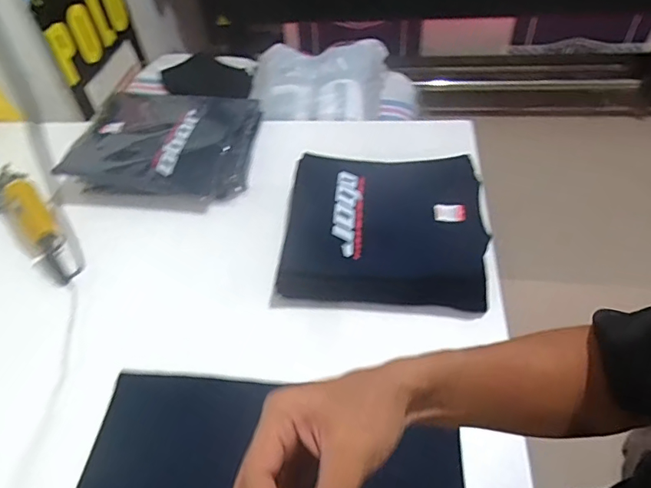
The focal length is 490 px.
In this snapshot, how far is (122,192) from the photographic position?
1002 mm

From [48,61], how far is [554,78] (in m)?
2.186

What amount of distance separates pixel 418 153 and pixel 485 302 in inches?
19.78

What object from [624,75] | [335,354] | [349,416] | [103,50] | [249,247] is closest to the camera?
[349,416]

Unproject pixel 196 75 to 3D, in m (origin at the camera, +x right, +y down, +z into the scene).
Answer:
(-0.366, -0.480, 1.385)

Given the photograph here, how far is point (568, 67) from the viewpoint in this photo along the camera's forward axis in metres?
2.301

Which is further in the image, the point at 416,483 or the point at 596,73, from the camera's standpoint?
the point at 596,73

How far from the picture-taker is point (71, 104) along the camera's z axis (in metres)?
1.839

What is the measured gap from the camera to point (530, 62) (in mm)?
2310

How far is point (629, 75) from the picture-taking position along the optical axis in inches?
89.15

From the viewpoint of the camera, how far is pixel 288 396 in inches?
11.91

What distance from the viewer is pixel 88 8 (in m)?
1.924

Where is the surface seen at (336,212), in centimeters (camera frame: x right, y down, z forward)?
(1.9, -5.3, 84.2)

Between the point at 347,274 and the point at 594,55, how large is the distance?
205.2cm

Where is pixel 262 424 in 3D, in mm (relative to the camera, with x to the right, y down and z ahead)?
(-37, 108, 291)

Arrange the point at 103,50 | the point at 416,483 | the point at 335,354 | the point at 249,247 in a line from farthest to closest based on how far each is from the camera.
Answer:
the point at 103,50
the point at 249,247
the point at 335,354
the point at 416,483

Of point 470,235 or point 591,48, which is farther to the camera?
point 591,48

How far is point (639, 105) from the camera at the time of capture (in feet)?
7.660

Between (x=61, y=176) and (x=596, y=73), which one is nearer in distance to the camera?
(x=61, y=176)

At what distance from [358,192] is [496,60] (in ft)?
5.818

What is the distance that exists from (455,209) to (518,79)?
6.089ft

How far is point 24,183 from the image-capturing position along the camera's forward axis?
993mm

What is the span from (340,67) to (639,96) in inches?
71.23
